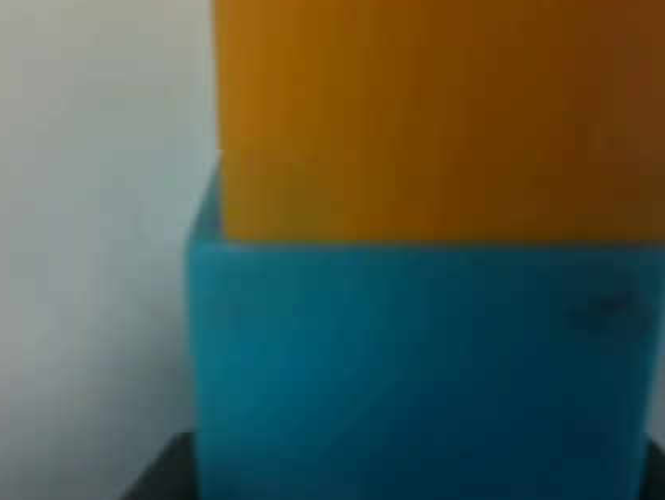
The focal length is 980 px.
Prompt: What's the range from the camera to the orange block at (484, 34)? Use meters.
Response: 0.077

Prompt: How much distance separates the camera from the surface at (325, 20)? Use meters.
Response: 0.077

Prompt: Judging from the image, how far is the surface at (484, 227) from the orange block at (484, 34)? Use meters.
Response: 0.017

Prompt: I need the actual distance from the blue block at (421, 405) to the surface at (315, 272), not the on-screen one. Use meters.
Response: 0.017

